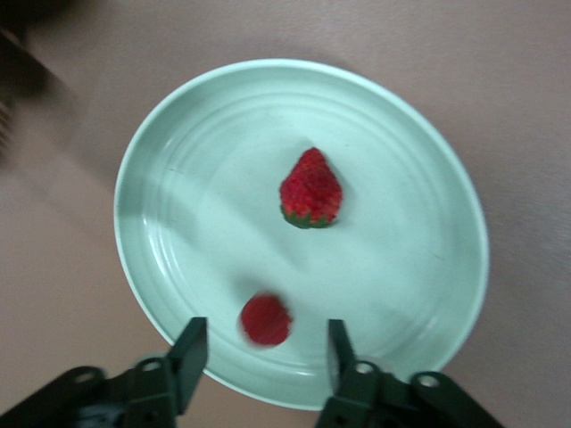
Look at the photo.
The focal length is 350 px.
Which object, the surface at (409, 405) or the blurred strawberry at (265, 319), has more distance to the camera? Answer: the blurred strawberry at (265, 319)
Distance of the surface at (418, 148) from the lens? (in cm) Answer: about 15 centimetres
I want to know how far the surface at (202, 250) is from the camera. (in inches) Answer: about 9 inches
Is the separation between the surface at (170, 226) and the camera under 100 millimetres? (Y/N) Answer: N
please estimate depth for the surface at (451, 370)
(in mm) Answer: about 207 millimetres
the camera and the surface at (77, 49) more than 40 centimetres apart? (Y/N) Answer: N
